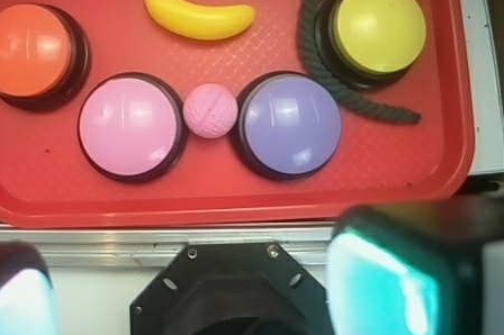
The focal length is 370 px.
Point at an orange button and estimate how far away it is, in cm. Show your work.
Position in the image: (26, 43)
Edges: (25, 5), (25, 97)
Span in pixels = 97 − 5 = 92 px
Physical span ≈ 7.2 cm
Distance from the camera = focal length × physical span ÷ span in pixels = 370 × 7.2 ÷ 92 = 29.0 cm
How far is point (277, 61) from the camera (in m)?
0.30
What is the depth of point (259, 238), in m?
0.29
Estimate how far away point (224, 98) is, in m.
0.28
